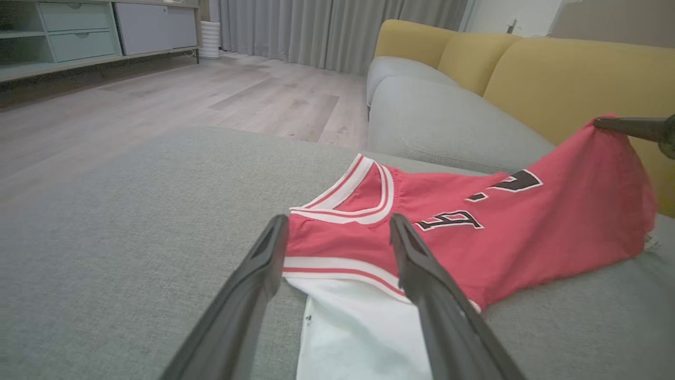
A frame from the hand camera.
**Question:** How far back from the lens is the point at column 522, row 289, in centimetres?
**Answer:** About 22.6 cm.

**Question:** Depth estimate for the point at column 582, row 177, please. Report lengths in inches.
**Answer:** About 11.0 in.

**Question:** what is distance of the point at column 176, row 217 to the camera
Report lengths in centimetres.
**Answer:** Roughly 24.5 cm from the viewpoint.

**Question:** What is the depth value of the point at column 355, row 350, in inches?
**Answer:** 6.5 in, roughly.

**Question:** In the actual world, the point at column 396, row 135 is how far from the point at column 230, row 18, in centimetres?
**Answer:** It's about 376.9 cm.

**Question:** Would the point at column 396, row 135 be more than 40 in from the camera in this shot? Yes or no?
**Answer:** no

